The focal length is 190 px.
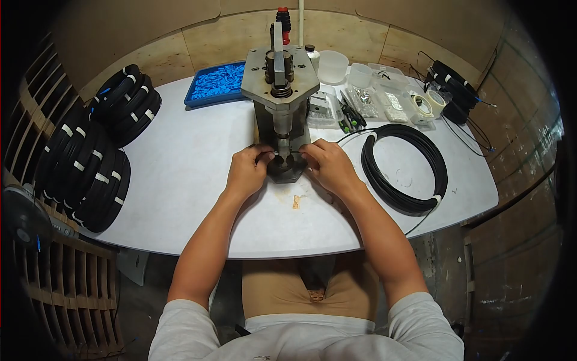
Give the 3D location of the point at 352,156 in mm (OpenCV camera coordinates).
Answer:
(182, -71, 486)

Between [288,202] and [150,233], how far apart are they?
372mm

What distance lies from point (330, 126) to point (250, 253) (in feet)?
1.349

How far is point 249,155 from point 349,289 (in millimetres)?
447

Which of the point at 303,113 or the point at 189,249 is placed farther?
the point at 303,113

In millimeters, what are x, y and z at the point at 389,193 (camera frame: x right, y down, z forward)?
(243, 26, 393)

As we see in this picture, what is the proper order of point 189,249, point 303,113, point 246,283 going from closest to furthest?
1. point 189,249
2. point 303,113
3. point 246,283

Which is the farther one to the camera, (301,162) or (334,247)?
(301,162)

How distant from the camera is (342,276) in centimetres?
48.3

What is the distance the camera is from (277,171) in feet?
1.432

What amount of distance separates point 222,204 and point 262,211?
9.8cm

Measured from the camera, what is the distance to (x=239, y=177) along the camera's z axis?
1.159 feet

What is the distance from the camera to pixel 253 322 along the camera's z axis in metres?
0.397

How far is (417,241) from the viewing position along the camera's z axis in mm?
1052

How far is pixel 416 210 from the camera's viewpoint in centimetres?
38.4

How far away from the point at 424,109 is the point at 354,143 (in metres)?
0.362

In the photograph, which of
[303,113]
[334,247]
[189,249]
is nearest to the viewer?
[189,249]

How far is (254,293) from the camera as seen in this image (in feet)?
1.421

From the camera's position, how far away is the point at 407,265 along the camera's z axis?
28.3 cm

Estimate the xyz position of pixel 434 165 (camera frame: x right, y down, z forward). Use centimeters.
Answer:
(46.2, -5.4, 44.2)

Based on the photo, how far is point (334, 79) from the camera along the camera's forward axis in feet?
2.010

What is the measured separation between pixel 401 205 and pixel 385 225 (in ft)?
0.366
